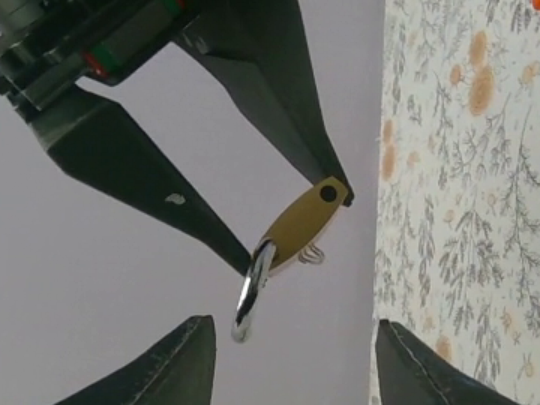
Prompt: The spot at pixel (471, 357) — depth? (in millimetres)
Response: The spot at pixel (471, 357) lies at roughly 442 mm from the camera.

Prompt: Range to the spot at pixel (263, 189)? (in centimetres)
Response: From the viewpoint of this photo, the spot at pixel (263, 189) is 70 cm away.

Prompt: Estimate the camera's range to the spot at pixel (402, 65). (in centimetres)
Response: Measured from the camera, the spot at pixel (402, 65) is 67 cm away.

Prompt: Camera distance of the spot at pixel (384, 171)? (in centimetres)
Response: The distance from the camera to the spot at pixel (384, 171) is 69 cm.

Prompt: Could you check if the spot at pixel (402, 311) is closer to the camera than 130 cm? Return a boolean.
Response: True

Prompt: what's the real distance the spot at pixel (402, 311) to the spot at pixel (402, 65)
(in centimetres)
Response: The estimated distance from the spot at pixel (402, 65) to the spot at pixel (402, 311) is 28 cm.

